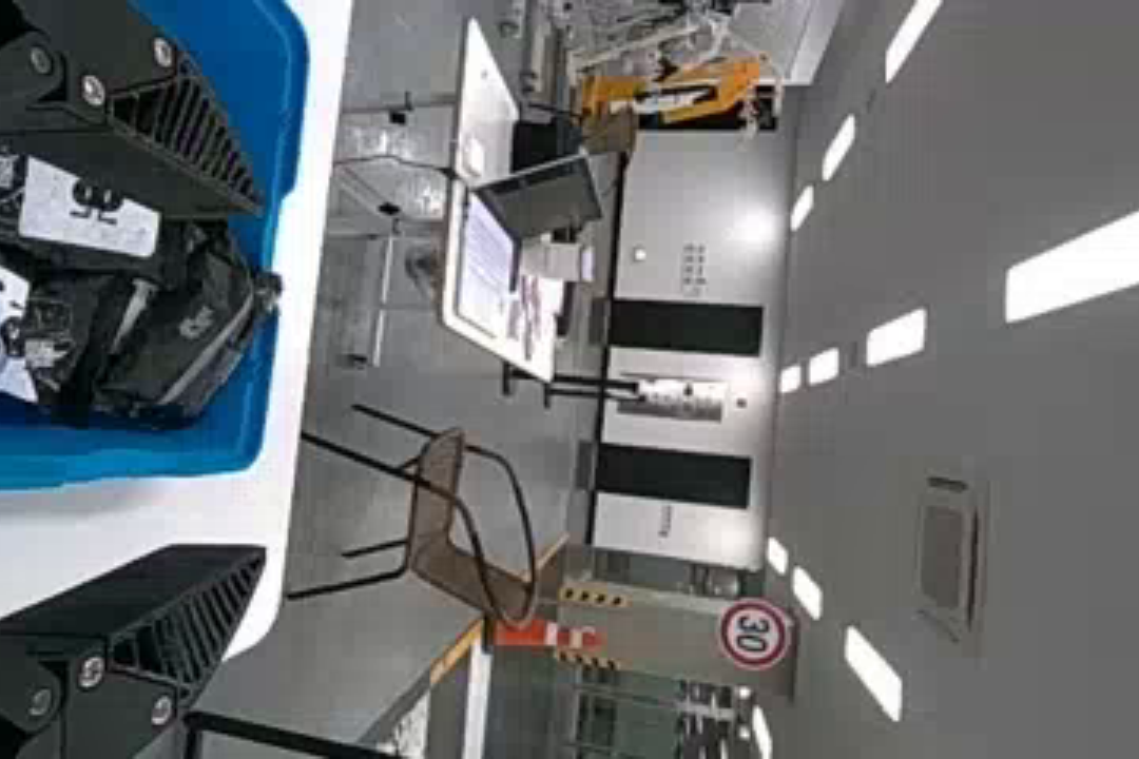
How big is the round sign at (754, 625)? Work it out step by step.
Actual size ≈ 46.4 cm
Edge pixels: (754, 599), (754, 668)
Apparent size = 668 - 599 = 69 px
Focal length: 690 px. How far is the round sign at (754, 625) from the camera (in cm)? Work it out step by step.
Depth = focal length × actual size / apparent size = 690 × 46.4 / 69 = 464.0 cm
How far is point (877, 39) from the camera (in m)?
6.284
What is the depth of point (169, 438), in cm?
43.7
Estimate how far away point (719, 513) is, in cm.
928.5
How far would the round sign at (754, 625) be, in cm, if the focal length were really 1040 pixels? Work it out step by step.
Depth = focal length × actual size / apparent size = 1040 × 46.4 / 69 = 699.4 cm
